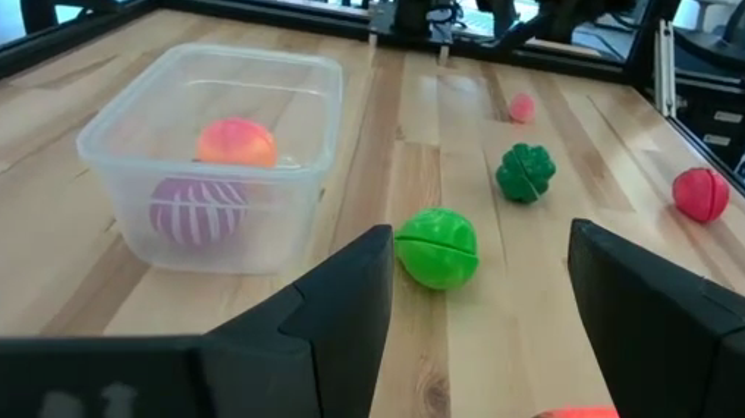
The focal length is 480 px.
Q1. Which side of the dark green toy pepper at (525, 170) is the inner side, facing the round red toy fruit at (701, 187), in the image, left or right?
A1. right

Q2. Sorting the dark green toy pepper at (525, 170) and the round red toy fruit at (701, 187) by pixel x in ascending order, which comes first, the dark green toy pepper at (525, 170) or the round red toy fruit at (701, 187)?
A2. the dark green toy pepper

